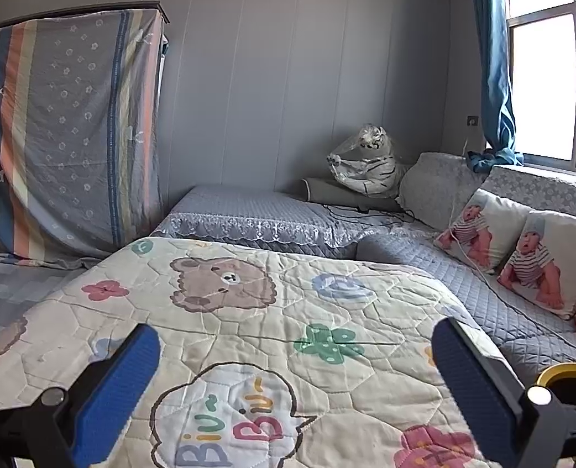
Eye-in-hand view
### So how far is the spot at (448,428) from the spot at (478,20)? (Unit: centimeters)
249.7 centimetres

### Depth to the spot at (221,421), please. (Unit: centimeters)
28.6 centimetres

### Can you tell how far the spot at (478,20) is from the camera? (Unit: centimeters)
173.0 centimetres

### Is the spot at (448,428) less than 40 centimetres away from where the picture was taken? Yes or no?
yes

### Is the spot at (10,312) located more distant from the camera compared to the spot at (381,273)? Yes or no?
yes

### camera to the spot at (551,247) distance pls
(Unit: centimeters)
96.9 centimetres

